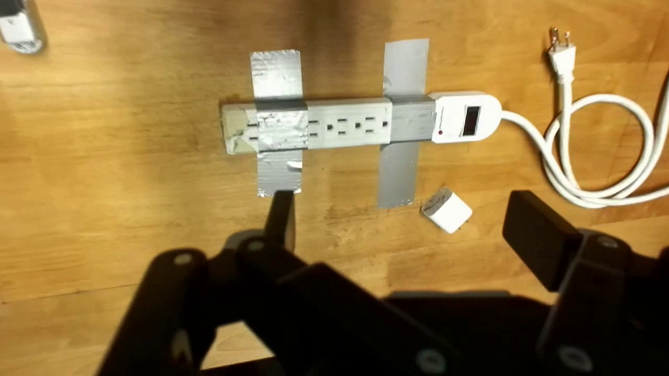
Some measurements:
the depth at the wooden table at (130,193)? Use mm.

383 mm

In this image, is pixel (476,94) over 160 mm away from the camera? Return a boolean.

True

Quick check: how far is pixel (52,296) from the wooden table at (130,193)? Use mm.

149 mm

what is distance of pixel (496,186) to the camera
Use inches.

19.2 in

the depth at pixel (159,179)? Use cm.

38.4 cm

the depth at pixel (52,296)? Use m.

0.407 m

